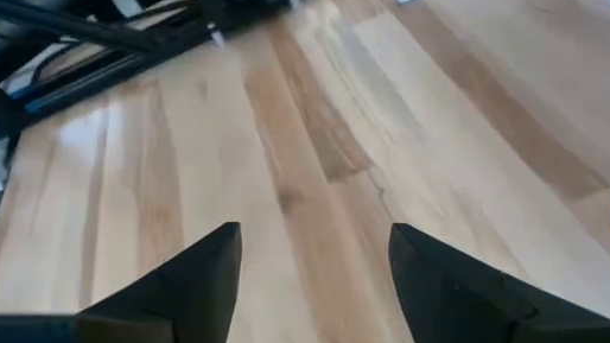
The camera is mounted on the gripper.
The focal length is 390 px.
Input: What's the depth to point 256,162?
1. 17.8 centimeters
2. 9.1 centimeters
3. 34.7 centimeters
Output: 3
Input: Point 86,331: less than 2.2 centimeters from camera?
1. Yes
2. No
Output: 2
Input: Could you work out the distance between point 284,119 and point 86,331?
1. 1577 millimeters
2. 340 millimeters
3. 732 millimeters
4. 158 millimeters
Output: 2
